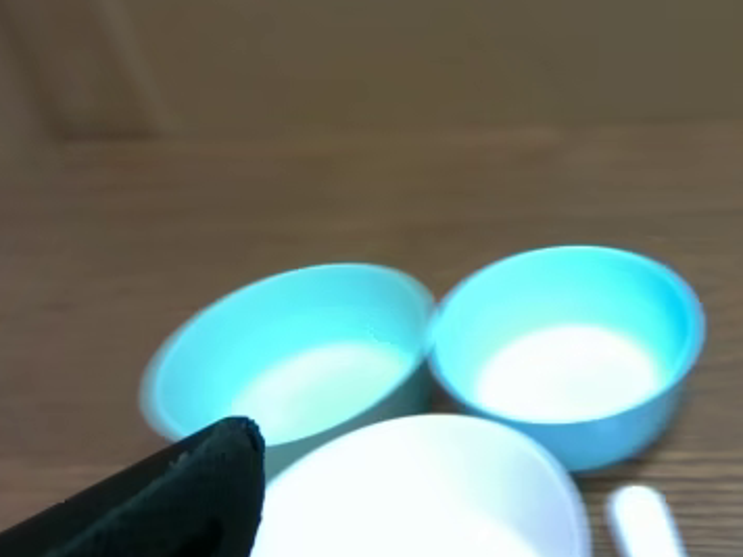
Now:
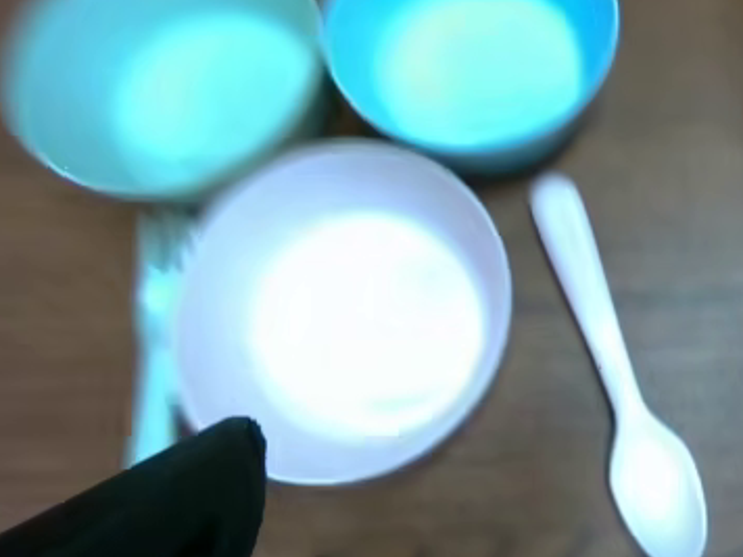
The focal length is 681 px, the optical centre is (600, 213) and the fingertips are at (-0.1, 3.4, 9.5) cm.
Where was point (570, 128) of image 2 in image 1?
[653, 436]
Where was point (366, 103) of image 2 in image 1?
[460, 386]
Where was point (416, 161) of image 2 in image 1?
[500, 428]
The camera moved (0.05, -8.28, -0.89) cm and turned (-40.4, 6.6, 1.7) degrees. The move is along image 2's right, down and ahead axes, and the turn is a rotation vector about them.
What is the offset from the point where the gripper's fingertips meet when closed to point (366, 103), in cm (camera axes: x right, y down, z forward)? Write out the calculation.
In image 1: (460, 386)
Lens distortion: small
Without the rotation = (460, 386) rotated by (40.4, -6.6, -1.7) degrees = (356, -118)
Disparity in y = -118 - 103 = -221 px
Pixels from centre = -118 - 213 = -331 px
Depth = (focal length × move down - pixels from centre × move ahead) / disparity = (681 × (-8.28) - (-331) × (-0.89)) / (-221) = (-5638.68 - 294.59) / (-221) = -5933.27 / (-221) = 26.8 cm
Right of the camera = (x - centre x) × depth / focal length = (366 - 600) × 26.8 / 681 = -9.2 cm
Down from the camera = (y - centre y) × depth / focal length = (103 - 213) × 26.8 / 681 = -4.3 cm
From the fingertips = (right, down, depth) - fingertips = (-9.2, -4.3, 26.8) - (-0.1, 3.4, 9.5) = (-9.1, -7.7, 17.3) cm
Would closing now pinch that exact spot? no
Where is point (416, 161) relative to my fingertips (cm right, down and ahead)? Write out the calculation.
In image 1: (500, 428)
Lens distortion: small
Without the rotation = (500, 428) rotated by (40.4, -6.6, -1.7) degrees = (409, -71)
Disparity in y = -71 - 161 = -232 px
Pixels from centre = -71 - 213 = -284 px
Depth = (focal length × move down - pixels from centre × move ahead) / disparity = (681 × (-8.28) - (-284) × (-0.89)) / (-232) = (-5638.68 - 252.76) / (-232) = -5891.44 / (-232) = 25.4 cm
Right of the camera = (x - centre x) × depth / focal length = (416 - 600) × 25.4 / 681 = -6.9 cm
Down from the camera = (y - centre y) × depth / focal length = (161 - 213) × 25.4 / 681 = -1.9 cm
From the fingertips = (right, down, depth) - fingertips = (-6.9, -1.9, 25.4) - (-0.1, 3.4, 9.5) = (-6.8, -5.3, 15.9) cm
Would closing now pinch that exact spot? no
